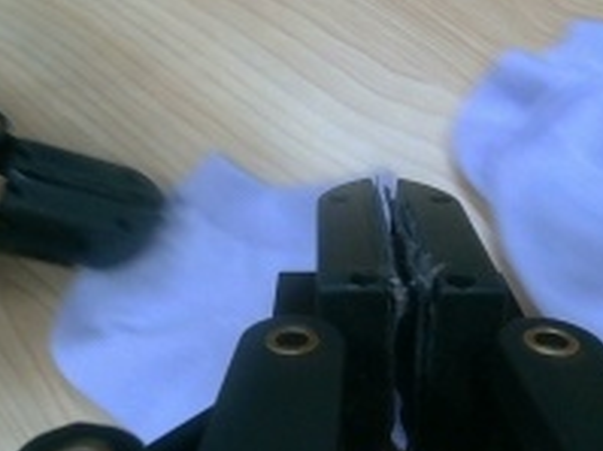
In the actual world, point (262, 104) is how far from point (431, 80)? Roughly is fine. 0.05 m
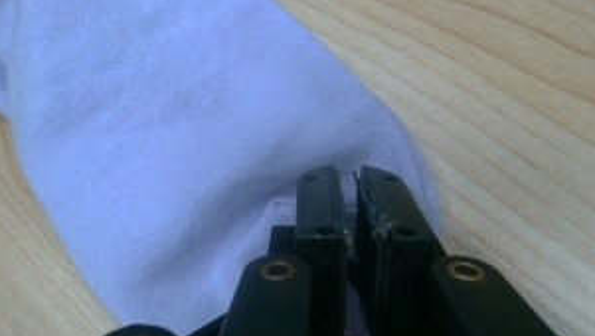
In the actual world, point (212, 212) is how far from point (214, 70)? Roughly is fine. 0.03 m
